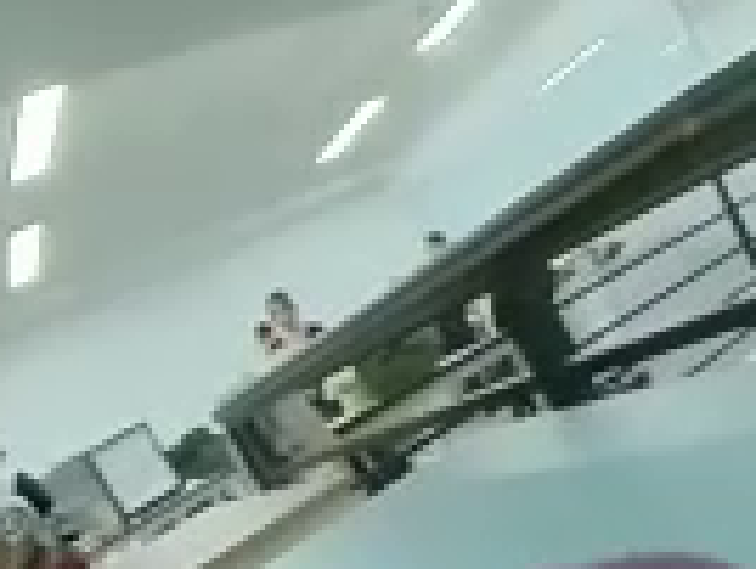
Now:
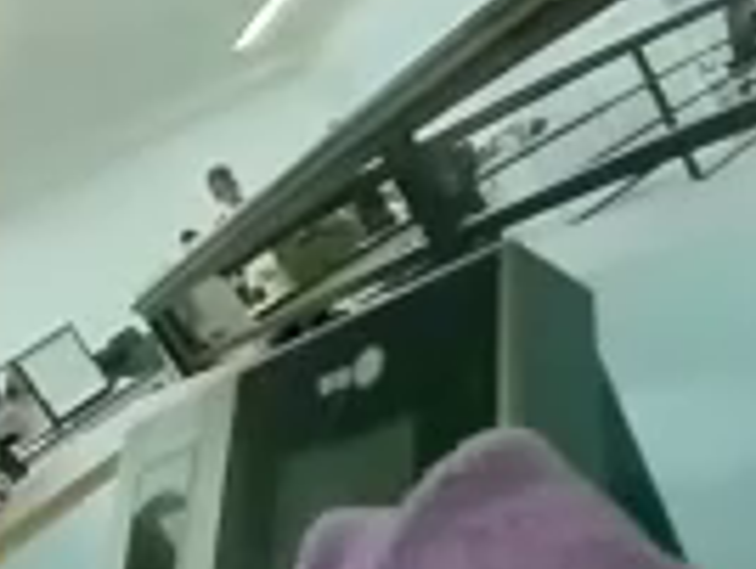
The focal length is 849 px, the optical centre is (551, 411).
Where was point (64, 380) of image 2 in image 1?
[136, 476]
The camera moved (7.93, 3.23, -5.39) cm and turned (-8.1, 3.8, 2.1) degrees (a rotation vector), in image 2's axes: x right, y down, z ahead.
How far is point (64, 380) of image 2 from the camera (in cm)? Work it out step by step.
Match in image 1: (136, 476)
Lens distortion: too large to triangulate
Depth ≈ 453.7 cm
